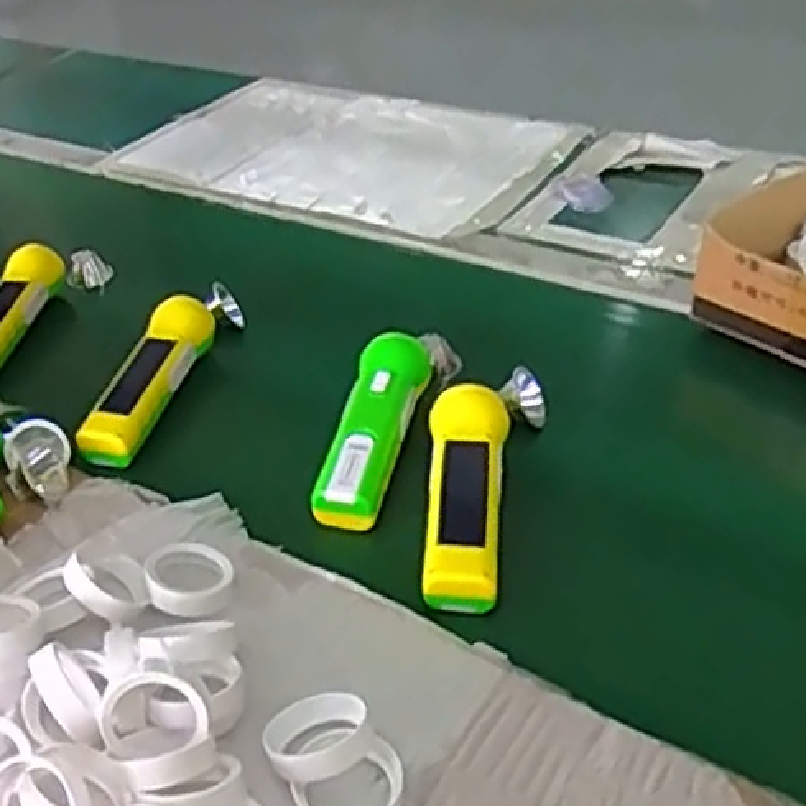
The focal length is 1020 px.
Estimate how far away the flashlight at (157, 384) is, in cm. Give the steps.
Opposite edges: (225, 286), (82, 459)
Actual span ~ 17.6 cm
Span in pixels = sqrt((225 - 82)**2 + (459 - 286)**2) = 224 px
Depth = focal length * actual span / span in pixels = 1020 * 17.6 / 224 = 80.1 cm
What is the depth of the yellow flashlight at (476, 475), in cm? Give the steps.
Opposite edges: (487, 386), (476, 615)
Actual span ~ 14.6 cm
Span in pixels = sqrt((487 - 476)**2 + (615 - 386)**2) = 229 px
Depth = focal length * actual span / span in pixels = 1020 * 14.6 / 229 = 65.0 cm
